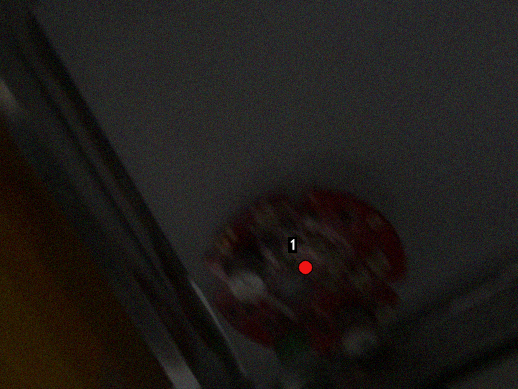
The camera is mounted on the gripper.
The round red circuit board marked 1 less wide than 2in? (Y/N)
N
